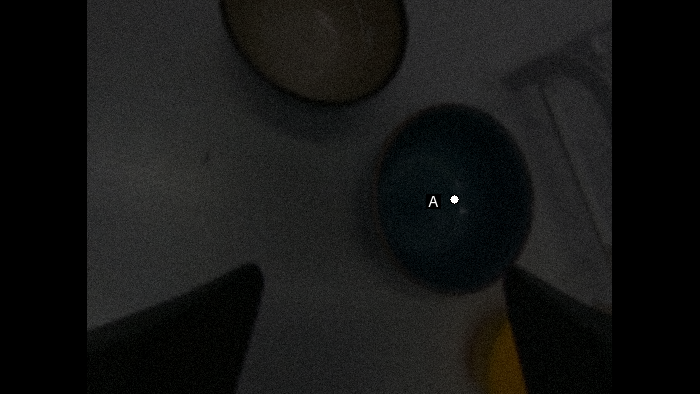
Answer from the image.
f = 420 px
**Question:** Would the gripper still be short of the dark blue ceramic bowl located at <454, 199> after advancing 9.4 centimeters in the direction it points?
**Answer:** yes

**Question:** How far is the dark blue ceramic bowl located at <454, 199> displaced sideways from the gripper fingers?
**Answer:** 5.3 centimeters to the right

